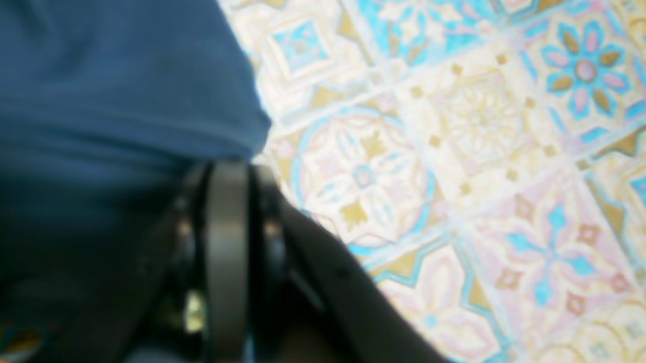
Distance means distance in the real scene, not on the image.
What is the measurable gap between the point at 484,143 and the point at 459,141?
17 millimetres

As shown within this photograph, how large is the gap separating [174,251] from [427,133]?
0.800 ft

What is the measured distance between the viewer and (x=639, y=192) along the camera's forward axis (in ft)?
1.14

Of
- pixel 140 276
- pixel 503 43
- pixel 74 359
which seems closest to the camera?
pixel 74 359

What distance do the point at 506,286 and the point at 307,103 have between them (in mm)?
159

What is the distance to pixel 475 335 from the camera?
0.28 metres

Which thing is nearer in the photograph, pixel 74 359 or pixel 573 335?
pixel 74 359

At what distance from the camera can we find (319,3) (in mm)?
311

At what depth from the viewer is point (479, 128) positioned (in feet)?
1.06

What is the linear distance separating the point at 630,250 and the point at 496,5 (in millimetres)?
180

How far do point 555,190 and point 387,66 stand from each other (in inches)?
5.15

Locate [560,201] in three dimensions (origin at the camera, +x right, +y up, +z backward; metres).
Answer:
(0.144, -0.014, -0.325)

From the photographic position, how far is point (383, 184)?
29.1 cm

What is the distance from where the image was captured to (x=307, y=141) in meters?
0.28

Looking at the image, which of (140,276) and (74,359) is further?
(140,276)

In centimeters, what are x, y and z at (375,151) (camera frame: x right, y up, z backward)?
(2.9, 1.7, -29.5)

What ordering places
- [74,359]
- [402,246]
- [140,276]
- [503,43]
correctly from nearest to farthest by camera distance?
[74,359] < [140,276] < [402,246] < [503,43]

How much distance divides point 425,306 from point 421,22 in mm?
180

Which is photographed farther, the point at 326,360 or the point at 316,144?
the point at 316,144

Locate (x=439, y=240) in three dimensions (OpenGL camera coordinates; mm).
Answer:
(66, -35, -292)

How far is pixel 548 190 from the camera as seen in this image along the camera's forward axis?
1.066 ft

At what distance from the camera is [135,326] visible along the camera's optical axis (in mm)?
65

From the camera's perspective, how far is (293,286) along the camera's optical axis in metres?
0.09
